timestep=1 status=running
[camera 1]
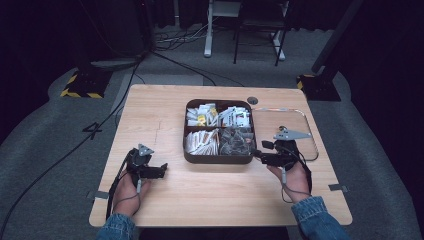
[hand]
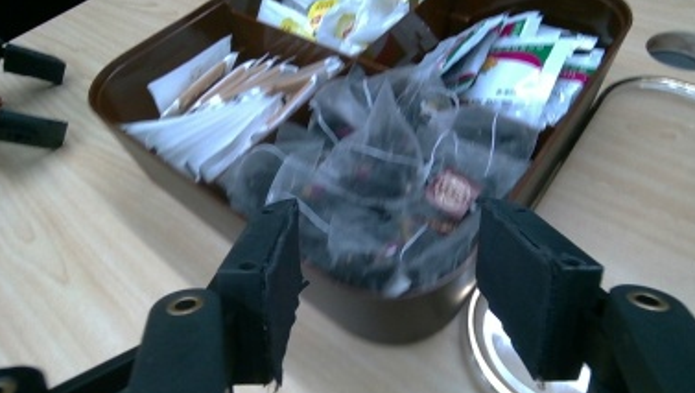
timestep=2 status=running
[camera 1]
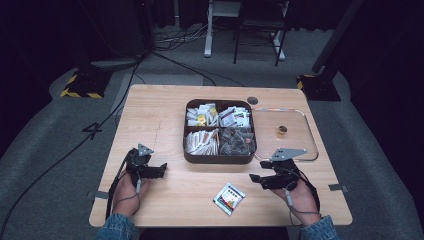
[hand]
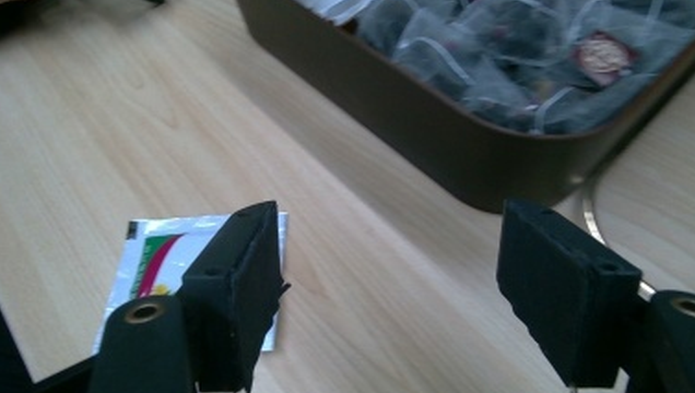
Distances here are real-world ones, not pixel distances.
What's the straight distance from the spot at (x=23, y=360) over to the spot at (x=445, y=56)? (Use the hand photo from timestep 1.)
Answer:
roughly 0.292 meters
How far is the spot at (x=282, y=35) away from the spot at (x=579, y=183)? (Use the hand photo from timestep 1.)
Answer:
roughly 0.215 meters
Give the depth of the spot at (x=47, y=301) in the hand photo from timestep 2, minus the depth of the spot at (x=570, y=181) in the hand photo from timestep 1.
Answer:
-0.035 meters
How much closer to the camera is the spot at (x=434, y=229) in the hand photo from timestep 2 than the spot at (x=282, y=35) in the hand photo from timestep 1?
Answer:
0.084 meters
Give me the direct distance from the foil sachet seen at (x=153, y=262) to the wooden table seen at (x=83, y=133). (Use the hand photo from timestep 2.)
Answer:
roughly 0.112 meters
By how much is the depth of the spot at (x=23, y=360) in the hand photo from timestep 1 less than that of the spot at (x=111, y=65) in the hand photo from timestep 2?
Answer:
0.070 meters
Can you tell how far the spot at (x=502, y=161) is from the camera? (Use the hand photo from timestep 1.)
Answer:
roughly 0.187 meters
